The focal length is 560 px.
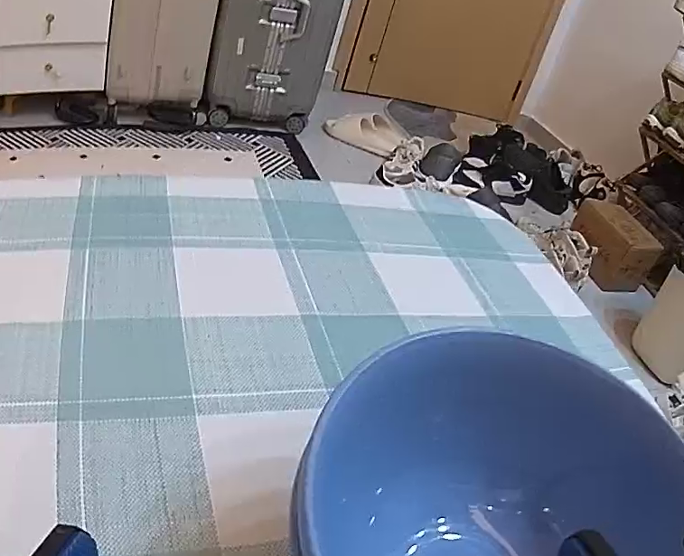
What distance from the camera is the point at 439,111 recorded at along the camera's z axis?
3.070 metres

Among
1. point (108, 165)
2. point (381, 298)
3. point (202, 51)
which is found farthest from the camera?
point (202, 51)

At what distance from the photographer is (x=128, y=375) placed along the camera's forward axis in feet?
1.159

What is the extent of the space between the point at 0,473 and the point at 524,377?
0.990ft

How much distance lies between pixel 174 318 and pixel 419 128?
2.404 metres

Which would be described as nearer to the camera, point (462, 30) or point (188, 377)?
point (188, 377)

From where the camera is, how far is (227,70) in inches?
77.66

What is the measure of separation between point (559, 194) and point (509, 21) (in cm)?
124.6

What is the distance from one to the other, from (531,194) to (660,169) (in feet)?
2.023

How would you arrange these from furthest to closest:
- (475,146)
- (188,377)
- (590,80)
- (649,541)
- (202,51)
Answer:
(590,80) → (475,146) → (202,51) → (188,377) → (649,541)

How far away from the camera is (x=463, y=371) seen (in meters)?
0.267

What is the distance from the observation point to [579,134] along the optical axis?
2.845 m

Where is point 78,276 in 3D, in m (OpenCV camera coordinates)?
(-0.215, -0.008, 0.420)

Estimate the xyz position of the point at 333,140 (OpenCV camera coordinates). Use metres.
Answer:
(-0.032, -0.579, 2.285)

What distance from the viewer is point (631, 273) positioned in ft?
6.179

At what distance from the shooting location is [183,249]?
0.483 meters

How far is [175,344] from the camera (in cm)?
38.9

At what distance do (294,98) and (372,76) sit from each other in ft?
2.937

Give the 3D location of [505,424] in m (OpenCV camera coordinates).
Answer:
(0.087, 0.075, 0.277)

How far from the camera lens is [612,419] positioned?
0.268 meters

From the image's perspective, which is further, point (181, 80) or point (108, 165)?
point (181, 80)

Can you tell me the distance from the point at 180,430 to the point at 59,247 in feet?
0.730

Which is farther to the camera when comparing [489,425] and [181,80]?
[181,80]
